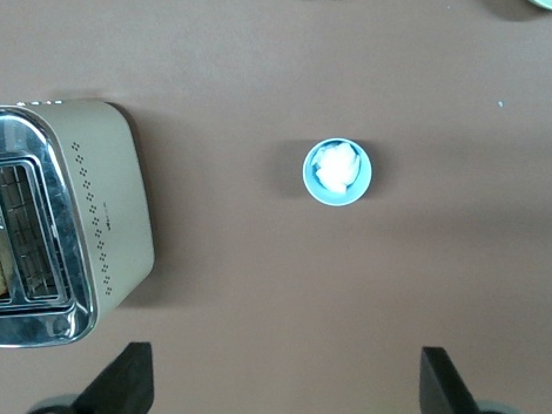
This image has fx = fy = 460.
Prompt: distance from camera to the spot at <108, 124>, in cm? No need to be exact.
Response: 55 centimeters or so.

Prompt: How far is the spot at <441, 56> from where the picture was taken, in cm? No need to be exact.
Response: Looks like 54 centimeters.

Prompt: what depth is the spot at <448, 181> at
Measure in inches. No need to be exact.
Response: The spot at <448, 181> sits about 22 inches away.

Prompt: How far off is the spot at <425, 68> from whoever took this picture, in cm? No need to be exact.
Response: Maybe 54 centimeters.

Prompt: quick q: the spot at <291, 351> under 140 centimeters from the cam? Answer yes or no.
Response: yes

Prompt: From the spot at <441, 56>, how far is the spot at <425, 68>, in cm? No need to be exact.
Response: Around 2 centimeters.

